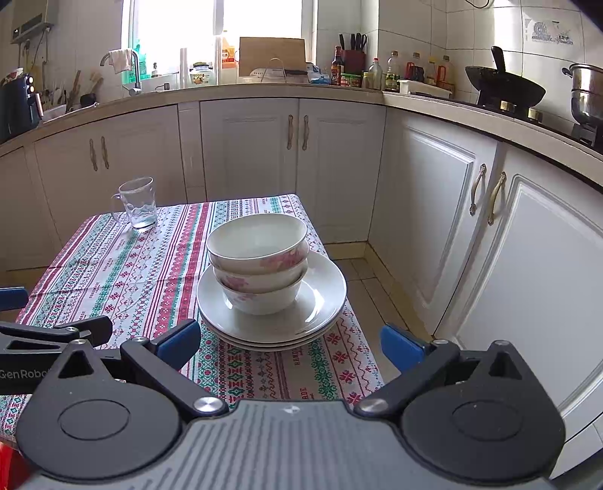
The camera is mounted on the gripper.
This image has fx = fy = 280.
Euclidean the point at (127, 204)–the bowls at (257, 260) ... 408 mm
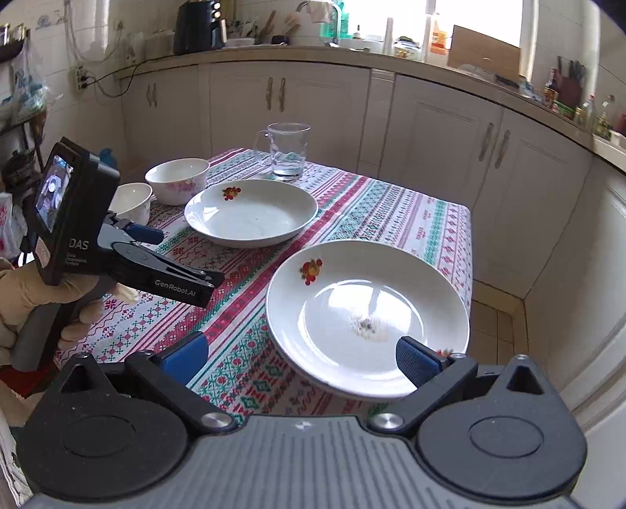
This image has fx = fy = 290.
Euclidean the point at (259, 156)–the single plate at (250, 211) ... 259 mm
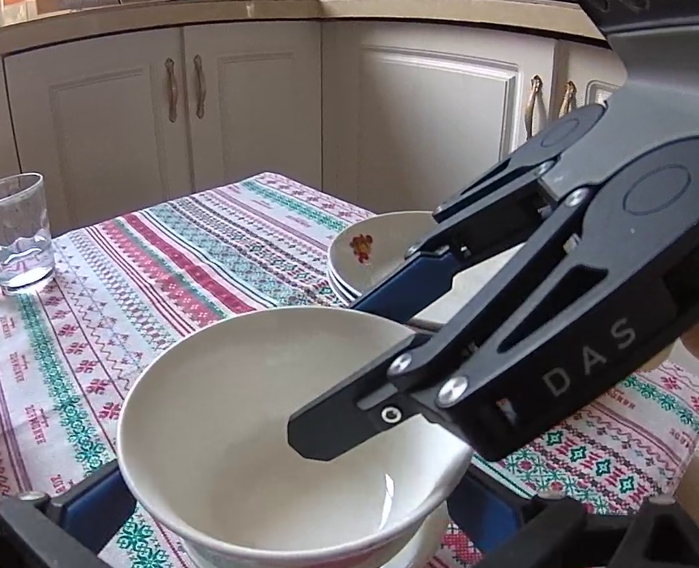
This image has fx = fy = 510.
Euclidean the point at (43, 140)–the point at (127, 149) ... 189 mm
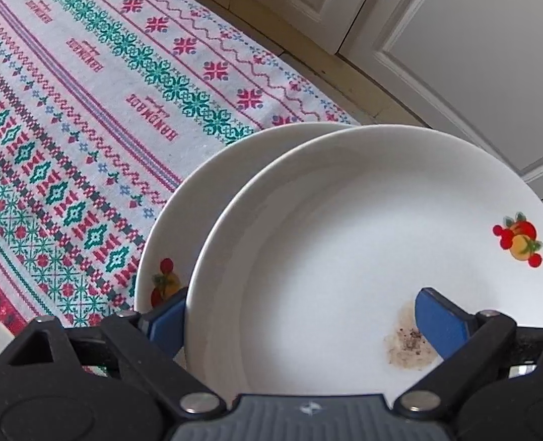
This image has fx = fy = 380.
Euclidean the point at (48, 50)–the soiled plate at (365, 248) ... 235 mm
